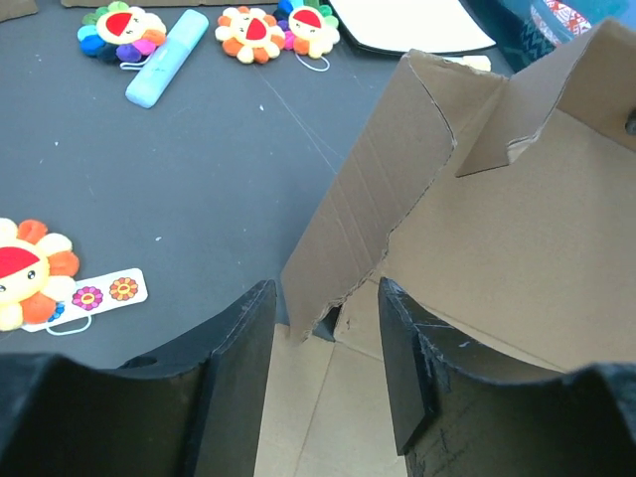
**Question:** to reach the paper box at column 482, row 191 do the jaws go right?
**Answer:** Yes

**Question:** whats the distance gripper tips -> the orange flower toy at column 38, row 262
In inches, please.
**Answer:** 7.6 in

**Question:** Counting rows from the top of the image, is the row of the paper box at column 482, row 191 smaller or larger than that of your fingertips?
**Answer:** Smaller

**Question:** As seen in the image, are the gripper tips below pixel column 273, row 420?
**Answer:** No

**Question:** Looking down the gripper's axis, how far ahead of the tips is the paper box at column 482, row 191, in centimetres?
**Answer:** 8.8 cm

